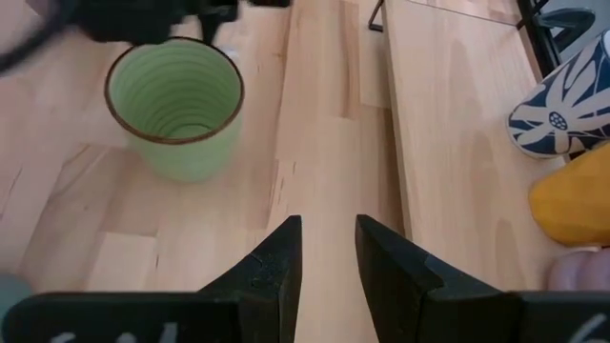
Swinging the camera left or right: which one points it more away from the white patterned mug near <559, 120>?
Left.
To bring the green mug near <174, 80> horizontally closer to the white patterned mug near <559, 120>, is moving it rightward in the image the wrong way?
No.
